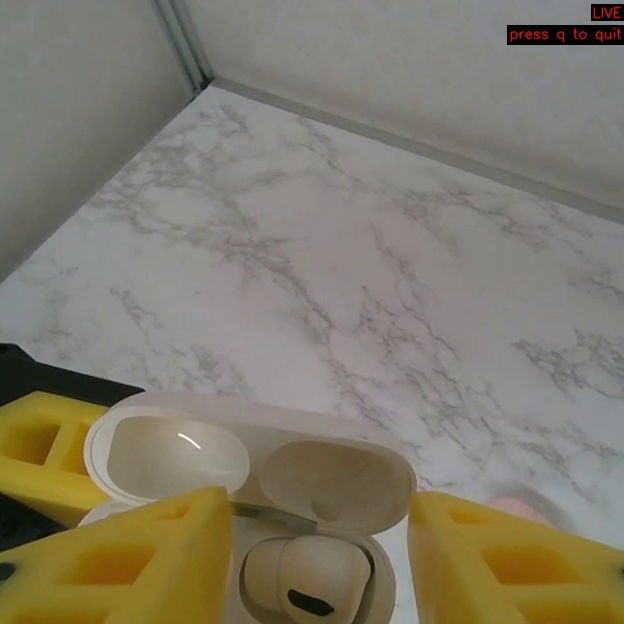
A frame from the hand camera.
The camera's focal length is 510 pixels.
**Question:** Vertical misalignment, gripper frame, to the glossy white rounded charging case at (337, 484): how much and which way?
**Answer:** 0.3 centimetres up.

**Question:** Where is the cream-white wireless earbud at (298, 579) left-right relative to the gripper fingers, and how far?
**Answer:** 0.4 centimetres to the left.

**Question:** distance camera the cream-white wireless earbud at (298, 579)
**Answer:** Around 8.8 centimetres.

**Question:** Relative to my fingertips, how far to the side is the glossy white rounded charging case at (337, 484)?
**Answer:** 0.3 centimetres to the right.

